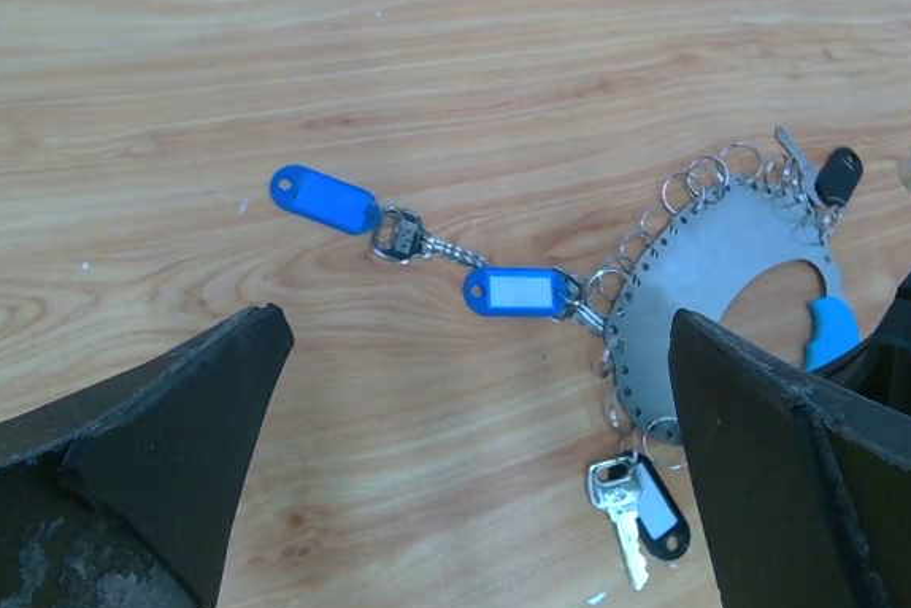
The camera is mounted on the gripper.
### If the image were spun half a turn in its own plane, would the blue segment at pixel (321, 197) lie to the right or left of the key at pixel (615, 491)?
right

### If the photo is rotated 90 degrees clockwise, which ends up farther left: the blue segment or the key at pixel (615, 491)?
the key

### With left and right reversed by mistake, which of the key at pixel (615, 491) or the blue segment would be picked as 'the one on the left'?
the key

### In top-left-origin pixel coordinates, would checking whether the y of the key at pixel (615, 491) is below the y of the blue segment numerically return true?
no

